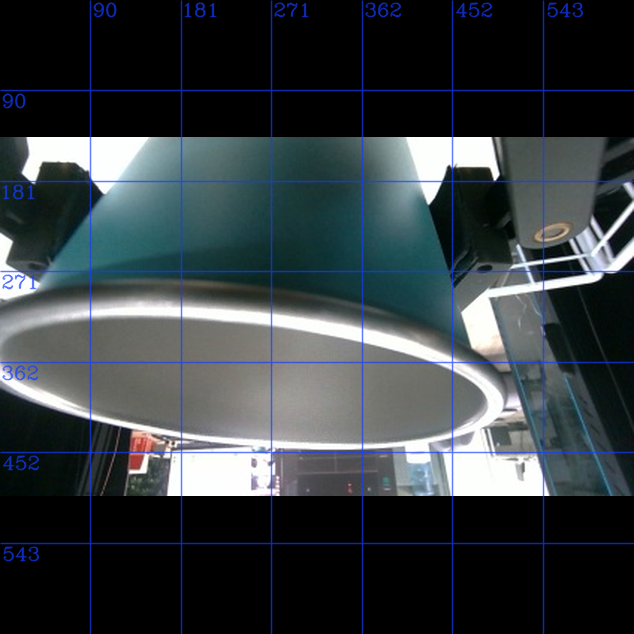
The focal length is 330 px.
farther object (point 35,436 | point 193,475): point 193,475
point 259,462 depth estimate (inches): 69.7
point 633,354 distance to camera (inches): 34.6
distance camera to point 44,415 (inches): 43.9
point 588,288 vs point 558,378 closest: point 588,288
